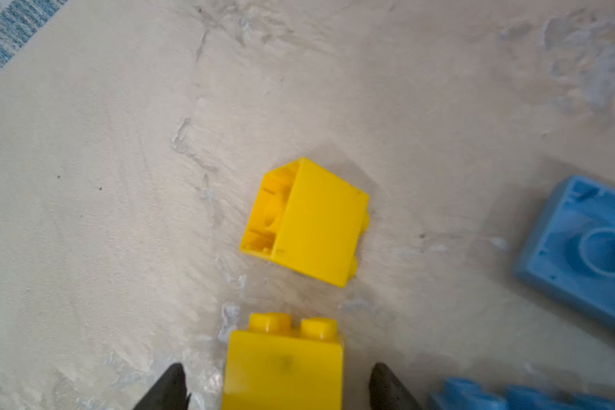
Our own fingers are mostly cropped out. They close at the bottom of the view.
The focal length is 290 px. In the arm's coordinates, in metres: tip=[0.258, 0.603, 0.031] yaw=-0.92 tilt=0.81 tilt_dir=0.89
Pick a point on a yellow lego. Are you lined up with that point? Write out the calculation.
Yellow lego: pixel (282, 407)
Going straight down, the gripper lands at: (279, 389)
Error right in the image ≈ 0.005 m
Error up in the image ≈ 0.000 m
Image right, in the arm's axes = (cos(yaw), sin(yaw)) = (cos(-0.92), sin(-0.92)) = (0.606, -0.796)
Image up, in the arm's axes = (-sin(yaw), cos(yaw)) = (0.796, 0.606)
Move = error right · image right + error up · image up = 0.005 · (0.606, -0.796) + 0.000 · (0.796, 0.606) = (0.003, -0.004) m
Target = tip + move = (0.258, 0.603) + (0.003, -0.004) = (0.261, 0.599) m
Length of the move = √(0.003² + (-0.004)²) = 0.005 m
Lined up (within 0.02 m)? 0.005 < 0.02, so yes
